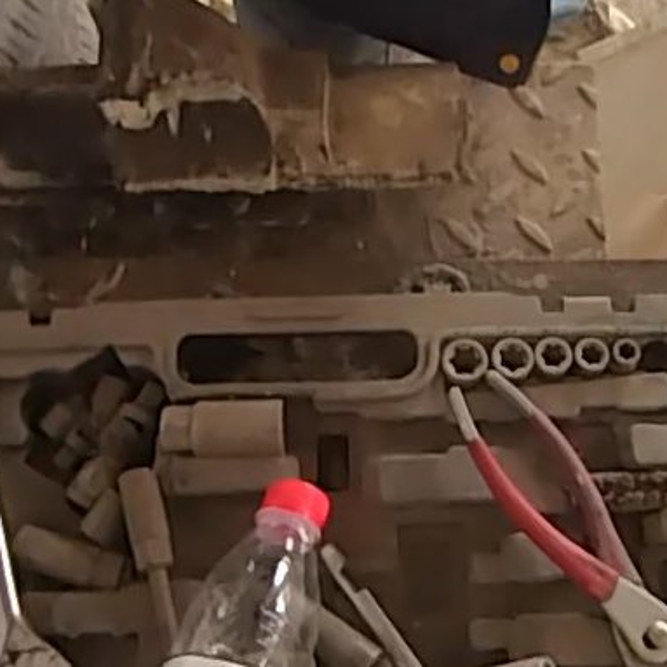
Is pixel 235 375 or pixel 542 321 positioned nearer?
pixel 542 321

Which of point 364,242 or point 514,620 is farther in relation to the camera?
point 364,242

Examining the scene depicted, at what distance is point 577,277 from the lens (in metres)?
0.593

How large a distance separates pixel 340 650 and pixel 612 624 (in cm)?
13.2

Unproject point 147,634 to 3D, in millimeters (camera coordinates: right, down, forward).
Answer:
(-89, 146, 502)

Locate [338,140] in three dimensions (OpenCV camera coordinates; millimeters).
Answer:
(3, -106, 568)

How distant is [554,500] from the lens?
0.512 m

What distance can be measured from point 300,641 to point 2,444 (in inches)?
7.46

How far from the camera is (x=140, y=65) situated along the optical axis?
0.505 m

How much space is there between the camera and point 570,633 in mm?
489

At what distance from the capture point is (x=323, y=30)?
663 millimetres

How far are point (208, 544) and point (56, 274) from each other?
0.196 meters

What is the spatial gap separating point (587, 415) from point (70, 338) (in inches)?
10.89

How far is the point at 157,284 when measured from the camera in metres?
0.607

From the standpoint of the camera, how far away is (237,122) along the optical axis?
568 mm

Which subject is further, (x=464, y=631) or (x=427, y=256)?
(x=427, y=256)

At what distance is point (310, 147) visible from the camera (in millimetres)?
569

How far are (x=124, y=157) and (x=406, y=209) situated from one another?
0.167 m

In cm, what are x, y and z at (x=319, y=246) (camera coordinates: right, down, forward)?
(-0.8, -5.2, 61.4)

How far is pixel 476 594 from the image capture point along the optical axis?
50.9 cm

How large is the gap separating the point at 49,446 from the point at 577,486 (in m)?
0.281
